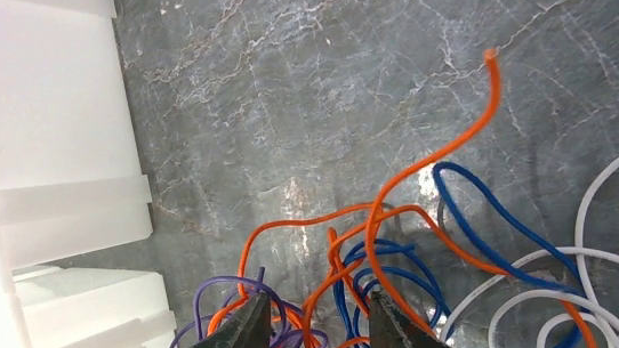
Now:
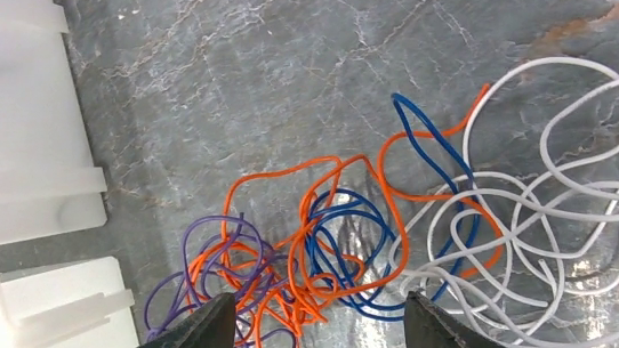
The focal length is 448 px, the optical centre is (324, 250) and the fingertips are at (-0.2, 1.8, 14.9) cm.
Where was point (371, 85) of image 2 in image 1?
[456, 123]
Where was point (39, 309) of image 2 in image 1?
[66, 341]
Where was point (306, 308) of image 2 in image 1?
out of view
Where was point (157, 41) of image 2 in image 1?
[199, 43]
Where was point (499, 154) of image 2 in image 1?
out of view
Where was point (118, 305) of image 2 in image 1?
[158, 329]
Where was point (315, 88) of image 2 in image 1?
[381, 119]
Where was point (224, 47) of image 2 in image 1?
[273, 56]
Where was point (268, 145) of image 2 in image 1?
[319, 183]
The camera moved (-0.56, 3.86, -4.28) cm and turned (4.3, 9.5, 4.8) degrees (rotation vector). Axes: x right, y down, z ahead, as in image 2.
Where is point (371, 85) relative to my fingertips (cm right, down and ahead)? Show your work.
In image 1: (456, 123)
Lens distortion: small
With the camera's turn undone = (456, 123) rotated by (-4.3, -9.5, -4.8) degrees = (368, 155)
Disparity in y = 155 - 85 = 70 px
Pixels from centre = 155 - 250 = -95 px
Depth = (focal length * move down - pixels from centre * move ahead) / disparity = (448 * 3.86 - (-95) * (-4.28)) / 70 = (1729.28 - 406.6) / 70 = 1322.68 / 70 = 18.9 cm
Right of the camera = (x - centre x) * depth / focal length = (371 - 324) * 18.9 / 448 = 2.0 cm
Down from the camera = (y - centre y) * depth / focal length = (85 - 250) * 18.9 / 448 = -7.0 cm
Offset = (right, down, depth) - fingertips = (2.0, -7.0, 18.9) - (-0.2, 1.8, 14.9) = (2.2, -8.8, 4.0) cm
Between the fingers? no
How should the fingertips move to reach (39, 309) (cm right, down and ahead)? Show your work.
In image 1: (66, 341)
Lens distortion: small
With the camera's turn undone = (66, 341) rotated by (-4.3, -9.5, -4.8) degrees = (-40, 418)
Disparity in y = 418 - 309 = 109 px
Pixels from centre = 418 - 250 = 168 px
Depth = (focal length * move down - pixels from centre * move ahead) / disparity = (448 * 3.86 - 168 * (-4.28)) / 109 = (1729.28 - (-719.04)) / 109 = 2448.32 / 109 = 22.5 cm
Right of the camera: about -14.5 cm
Down from the camera: about 3.0 cm
Offset = (right, down, depth) - fingertips = (-14.5, 3.0, 22.5) - (-0.2, 1.8, 14.9) = (-14.3, 1.2, 7.6) cm
Between the fingers? no
